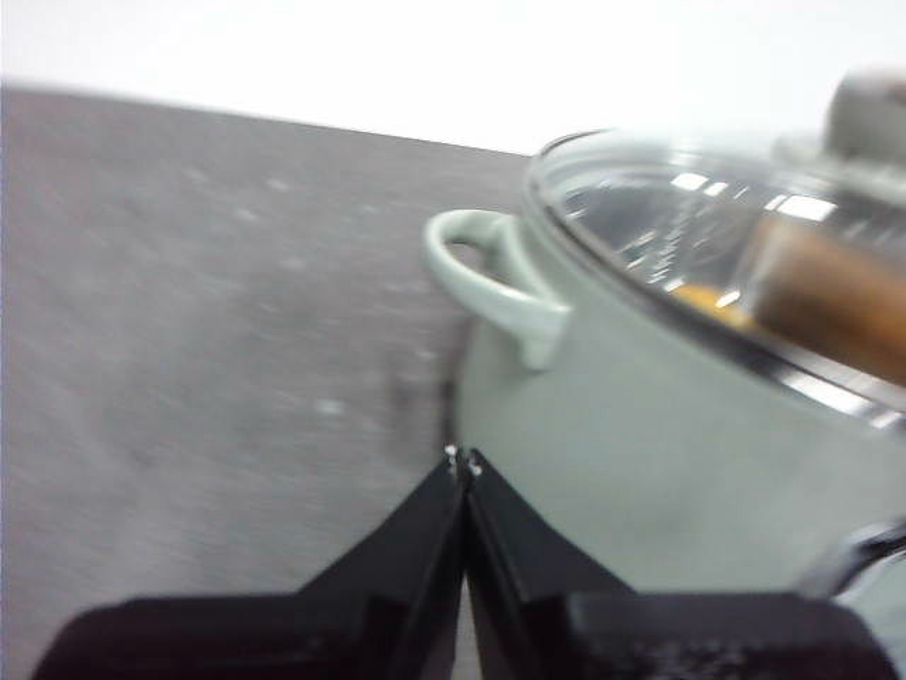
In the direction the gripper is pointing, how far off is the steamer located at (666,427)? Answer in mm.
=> Around 47 mm forward.
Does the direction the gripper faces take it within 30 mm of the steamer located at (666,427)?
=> No.
